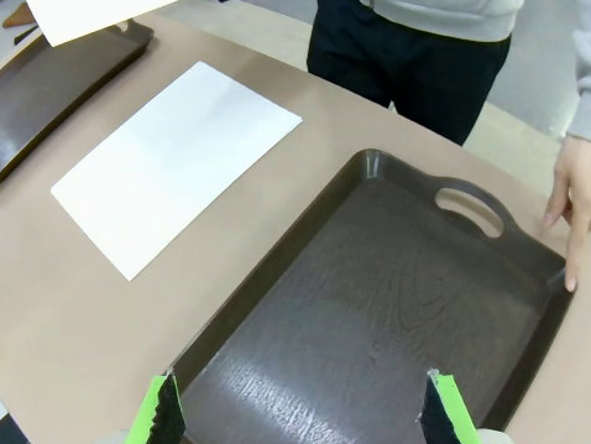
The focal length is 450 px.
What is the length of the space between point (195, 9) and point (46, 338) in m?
2.26

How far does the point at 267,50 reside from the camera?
1.97 meters

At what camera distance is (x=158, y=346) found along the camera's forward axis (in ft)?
1.45

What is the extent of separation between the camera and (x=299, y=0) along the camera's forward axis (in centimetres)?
218.0

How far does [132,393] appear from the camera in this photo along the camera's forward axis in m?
0.42

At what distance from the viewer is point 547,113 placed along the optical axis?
5.640 ft

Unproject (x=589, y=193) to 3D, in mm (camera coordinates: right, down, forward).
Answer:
(271, -31, 351)

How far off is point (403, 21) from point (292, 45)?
1.47 m

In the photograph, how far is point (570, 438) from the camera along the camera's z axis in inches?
13.75

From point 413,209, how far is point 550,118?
1.63 metres

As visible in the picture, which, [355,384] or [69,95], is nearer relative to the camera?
[355,384]

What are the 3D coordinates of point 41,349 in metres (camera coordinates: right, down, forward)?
(-0.300, 0.145, 0.450)

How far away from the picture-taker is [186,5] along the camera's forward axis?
2.30m

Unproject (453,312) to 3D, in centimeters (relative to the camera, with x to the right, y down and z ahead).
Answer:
(16.0, 9.0, 42.6)

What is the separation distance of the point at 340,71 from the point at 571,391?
0.65m

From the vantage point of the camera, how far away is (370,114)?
0.57 meters

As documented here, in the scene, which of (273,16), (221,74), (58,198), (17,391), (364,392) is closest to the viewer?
(364,392)

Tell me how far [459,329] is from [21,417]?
1.622ft

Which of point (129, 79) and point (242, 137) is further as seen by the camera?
point (129, 79)

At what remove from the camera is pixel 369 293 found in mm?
445

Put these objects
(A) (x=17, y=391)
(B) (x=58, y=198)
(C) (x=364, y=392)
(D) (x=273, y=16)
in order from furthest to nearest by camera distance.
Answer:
(D) (x=273, y=16)
(B) (x=58, y=198)
(A) (x=17, y=391)
(C) (x=364, y=392)

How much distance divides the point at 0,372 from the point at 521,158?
177.2 cm

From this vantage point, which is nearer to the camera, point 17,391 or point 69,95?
point 17,391
